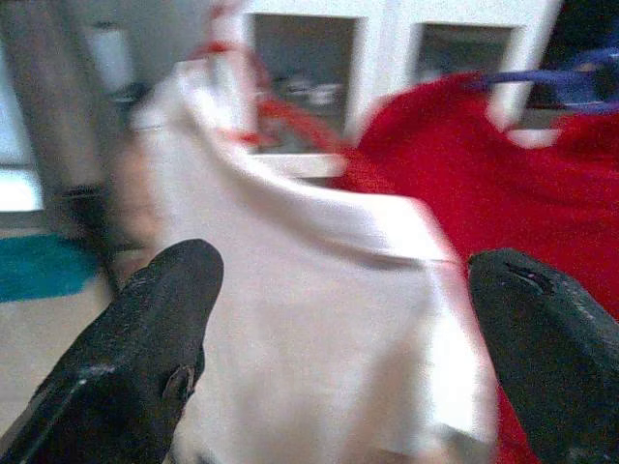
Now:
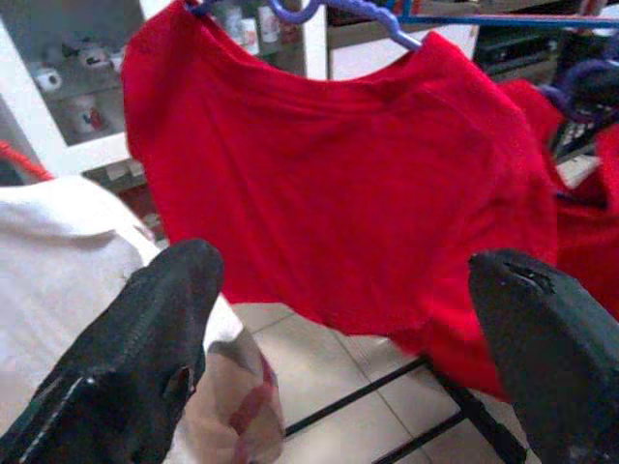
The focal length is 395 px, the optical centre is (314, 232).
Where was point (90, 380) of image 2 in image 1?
on the gripper
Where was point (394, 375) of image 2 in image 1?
out of view
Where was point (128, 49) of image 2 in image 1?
[388, 101]
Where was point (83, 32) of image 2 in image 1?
[297, 64]
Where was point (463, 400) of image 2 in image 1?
out of view
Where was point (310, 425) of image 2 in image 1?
out of view
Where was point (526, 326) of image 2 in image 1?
on the gripper
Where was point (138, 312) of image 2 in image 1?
on the gripper
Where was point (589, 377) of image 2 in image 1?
on the gripper
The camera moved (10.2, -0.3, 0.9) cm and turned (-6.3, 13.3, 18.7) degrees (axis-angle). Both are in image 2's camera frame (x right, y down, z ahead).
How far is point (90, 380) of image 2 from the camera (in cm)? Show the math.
In image 1: it moves with the camera, so can't triangulate
Depth by eye ≈ 5.7 cm
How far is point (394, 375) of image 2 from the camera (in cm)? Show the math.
In image 1: out of view, so can't triangulate
Depth by eye ≈ 93.2 cm
